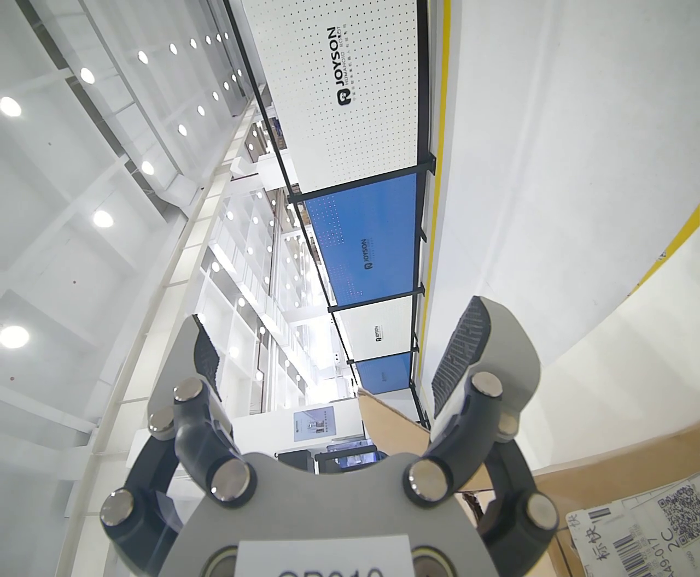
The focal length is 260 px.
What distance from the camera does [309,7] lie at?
106.5cm

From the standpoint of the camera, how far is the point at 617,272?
30.20 inches

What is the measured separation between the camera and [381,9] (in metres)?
1.083

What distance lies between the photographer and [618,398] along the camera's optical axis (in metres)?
0.229

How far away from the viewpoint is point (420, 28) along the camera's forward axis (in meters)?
1.128

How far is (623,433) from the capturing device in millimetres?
231

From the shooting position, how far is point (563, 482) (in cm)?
14.7

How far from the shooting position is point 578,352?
0.286m

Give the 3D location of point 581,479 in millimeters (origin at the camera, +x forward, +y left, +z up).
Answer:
(145, -140, -110)

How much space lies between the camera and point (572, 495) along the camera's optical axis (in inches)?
5.59

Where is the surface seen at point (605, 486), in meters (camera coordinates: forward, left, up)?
(0.140, -0.153, -0.113)

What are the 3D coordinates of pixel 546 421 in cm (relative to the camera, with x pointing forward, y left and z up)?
(37.1, -29.4, -18.8)
